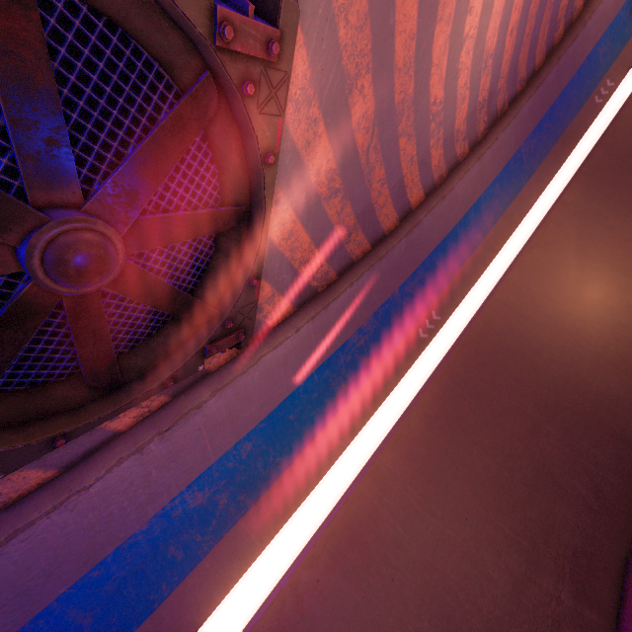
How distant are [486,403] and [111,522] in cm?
1076

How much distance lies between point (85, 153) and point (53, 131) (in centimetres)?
42

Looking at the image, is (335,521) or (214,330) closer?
(214,330)

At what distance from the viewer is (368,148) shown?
833 centimetres

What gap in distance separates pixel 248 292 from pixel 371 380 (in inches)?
246

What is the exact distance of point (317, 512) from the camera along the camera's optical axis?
28.5 feet

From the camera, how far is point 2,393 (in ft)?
13.3

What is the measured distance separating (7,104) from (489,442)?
12248mm

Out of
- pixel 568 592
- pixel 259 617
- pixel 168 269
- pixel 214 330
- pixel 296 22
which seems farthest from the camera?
pixel 568 592

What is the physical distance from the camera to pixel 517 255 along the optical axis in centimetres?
1447

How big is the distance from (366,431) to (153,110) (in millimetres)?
9646

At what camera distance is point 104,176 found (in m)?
3.54

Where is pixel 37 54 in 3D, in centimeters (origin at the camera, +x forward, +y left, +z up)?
(258, 228, 213)

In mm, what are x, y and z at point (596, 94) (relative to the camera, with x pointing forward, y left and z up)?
(16203, -14406, 11368)

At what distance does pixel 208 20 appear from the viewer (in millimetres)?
3014

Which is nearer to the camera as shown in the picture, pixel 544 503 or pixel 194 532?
pixel 194 532

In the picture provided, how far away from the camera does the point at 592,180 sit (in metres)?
15.4

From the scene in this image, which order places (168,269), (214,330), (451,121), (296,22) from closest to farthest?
(296,22) → (168,269) → (214,330) → (451,121)

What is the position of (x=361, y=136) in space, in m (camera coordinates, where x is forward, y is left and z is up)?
(7.85, -1.14, 4.45)

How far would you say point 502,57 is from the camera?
1178 cm

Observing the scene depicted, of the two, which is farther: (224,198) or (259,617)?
(259,617)

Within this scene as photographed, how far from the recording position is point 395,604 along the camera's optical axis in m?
7.25

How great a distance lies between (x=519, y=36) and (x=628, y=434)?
14710 millimetres
